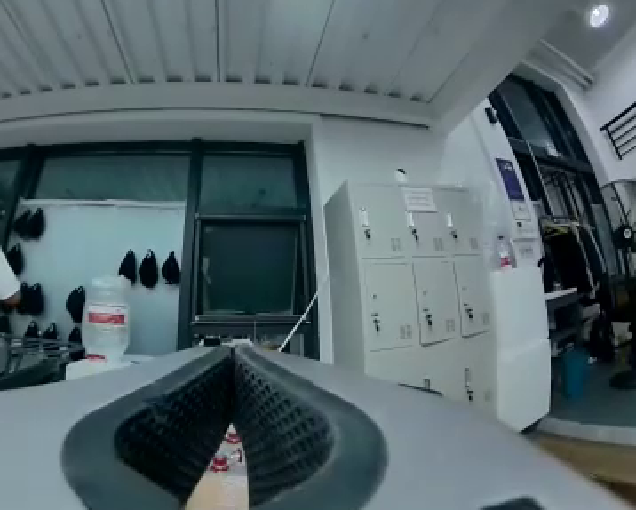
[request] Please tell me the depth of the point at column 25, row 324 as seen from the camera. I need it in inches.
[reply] Approx. 59.7 in.
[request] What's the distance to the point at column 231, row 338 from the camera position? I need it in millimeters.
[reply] Approx. 2086 mm.
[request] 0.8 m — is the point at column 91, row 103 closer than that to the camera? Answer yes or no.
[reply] No.
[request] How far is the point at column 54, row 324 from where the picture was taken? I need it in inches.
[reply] Approx. 64.1 in.
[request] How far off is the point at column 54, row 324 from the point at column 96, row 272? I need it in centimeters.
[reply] Approx. 63.7 cm.
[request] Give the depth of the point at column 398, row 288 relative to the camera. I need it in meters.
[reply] Approx. 1.610 m.
